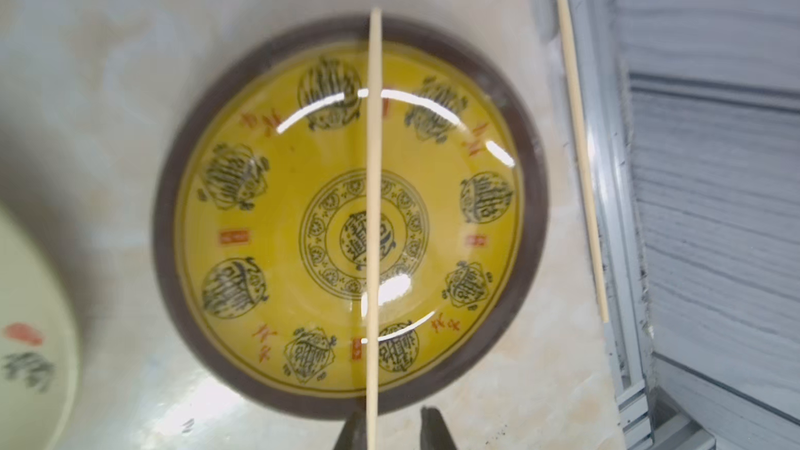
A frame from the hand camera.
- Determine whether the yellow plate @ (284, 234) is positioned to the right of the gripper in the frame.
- No
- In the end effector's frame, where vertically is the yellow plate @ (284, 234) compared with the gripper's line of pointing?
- Jog 2.4 centimeters up.
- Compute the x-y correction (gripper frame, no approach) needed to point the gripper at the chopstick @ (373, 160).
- You'd move 1.0 centimeters to the left and 4.9 centimeters up.
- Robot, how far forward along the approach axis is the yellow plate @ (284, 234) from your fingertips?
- Roughly 5.4 centimeters ahead of the tips.
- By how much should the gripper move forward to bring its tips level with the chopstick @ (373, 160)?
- 6.3 centimeters forward.
